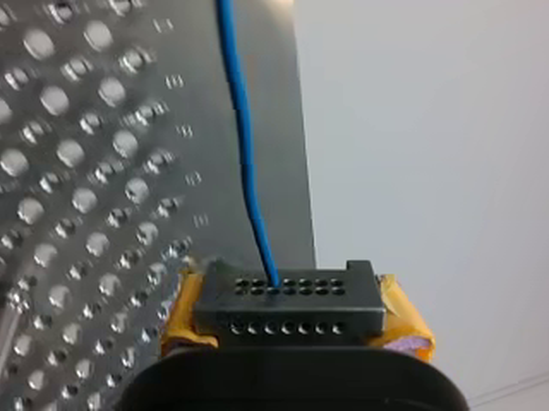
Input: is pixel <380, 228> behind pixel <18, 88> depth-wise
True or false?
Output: true
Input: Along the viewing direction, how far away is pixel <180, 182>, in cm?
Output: 21.3 cm
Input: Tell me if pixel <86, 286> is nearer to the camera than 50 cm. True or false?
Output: true
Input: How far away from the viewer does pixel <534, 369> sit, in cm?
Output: 134.7 cm
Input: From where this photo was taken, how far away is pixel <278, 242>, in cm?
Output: 23.6 cm
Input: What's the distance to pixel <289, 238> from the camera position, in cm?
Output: 23.6 cm
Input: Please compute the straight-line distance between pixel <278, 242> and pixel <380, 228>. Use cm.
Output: 76.8 cm
